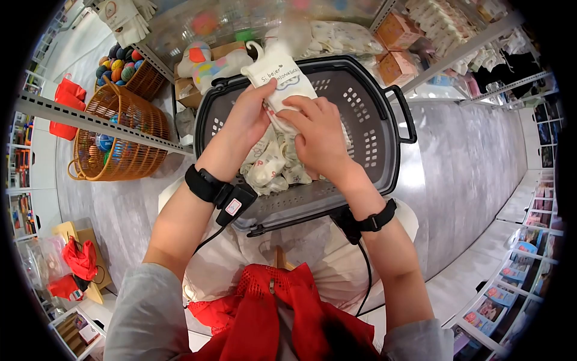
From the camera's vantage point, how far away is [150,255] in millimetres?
193

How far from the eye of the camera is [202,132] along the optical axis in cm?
39.3

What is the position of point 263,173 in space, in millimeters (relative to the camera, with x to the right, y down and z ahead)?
(-82, -5, 590)

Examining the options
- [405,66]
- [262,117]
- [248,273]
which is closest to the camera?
[262,117]

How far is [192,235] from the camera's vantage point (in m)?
0.233

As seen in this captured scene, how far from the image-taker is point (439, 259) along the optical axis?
2.661 feet

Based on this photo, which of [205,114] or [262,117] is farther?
[205,114]

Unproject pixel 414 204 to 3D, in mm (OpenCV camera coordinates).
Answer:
(685, 159, 830)

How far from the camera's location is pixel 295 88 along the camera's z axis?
0.264 metres

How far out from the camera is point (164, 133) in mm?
534

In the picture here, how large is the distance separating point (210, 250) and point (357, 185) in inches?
10.83

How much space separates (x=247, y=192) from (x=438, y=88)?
3.718 feet

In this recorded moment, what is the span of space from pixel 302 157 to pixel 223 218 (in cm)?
14.5

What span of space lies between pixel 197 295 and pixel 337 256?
12.60 inches

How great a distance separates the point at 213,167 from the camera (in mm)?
229

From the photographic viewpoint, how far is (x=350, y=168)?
256mm

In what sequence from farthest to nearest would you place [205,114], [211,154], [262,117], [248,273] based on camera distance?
[205,114]
[248,273]
[262,117]
[211,154]

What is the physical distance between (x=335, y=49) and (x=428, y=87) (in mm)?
644

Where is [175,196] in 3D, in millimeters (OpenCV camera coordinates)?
(-163, 30, 229)

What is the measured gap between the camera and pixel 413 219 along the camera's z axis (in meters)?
0.308

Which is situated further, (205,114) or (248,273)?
(205,114)

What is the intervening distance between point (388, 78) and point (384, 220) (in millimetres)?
712

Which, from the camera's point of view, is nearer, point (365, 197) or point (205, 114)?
point (365, 197)
